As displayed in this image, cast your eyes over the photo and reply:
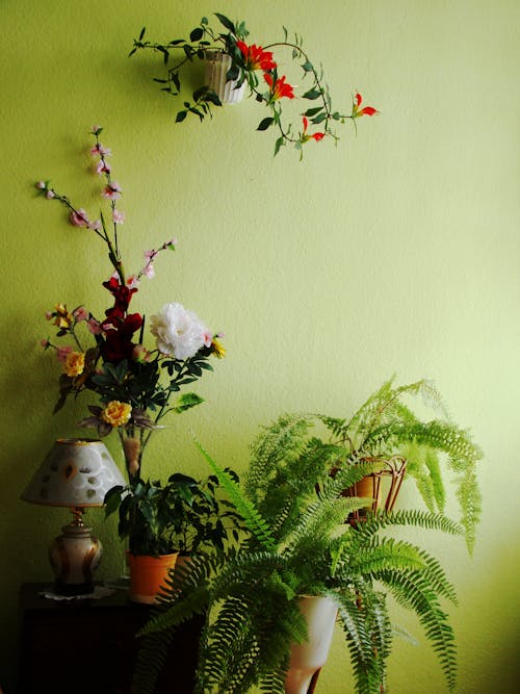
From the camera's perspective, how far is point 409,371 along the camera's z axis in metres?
2.80

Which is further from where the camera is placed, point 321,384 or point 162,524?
point 321,384

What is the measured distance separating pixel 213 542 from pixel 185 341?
534mm

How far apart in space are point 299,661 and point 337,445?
61 cm

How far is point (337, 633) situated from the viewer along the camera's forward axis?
2.66 metres

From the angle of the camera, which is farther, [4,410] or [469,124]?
[469,124]

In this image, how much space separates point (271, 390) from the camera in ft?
8.70

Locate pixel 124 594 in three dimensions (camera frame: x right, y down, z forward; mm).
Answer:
(-358, 653, 2238)

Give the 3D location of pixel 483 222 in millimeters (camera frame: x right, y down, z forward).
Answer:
(764, -428, 2906)

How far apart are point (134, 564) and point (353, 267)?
118 centimetres

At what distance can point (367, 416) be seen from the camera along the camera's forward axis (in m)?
2.51

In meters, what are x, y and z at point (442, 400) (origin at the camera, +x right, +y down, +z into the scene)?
(0.57, 0.16, 2.63)

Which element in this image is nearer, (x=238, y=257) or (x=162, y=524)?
(x=162, y=524)

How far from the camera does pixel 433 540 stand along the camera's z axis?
2807 millimetres

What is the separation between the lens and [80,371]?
2.24 m

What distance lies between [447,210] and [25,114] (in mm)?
1393

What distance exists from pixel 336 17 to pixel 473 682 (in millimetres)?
2228

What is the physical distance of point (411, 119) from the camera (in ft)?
9.29

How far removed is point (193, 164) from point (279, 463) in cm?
94

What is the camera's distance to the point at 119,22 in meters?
2.51

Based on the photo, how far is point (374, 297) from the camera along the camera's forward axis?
278 centimetres
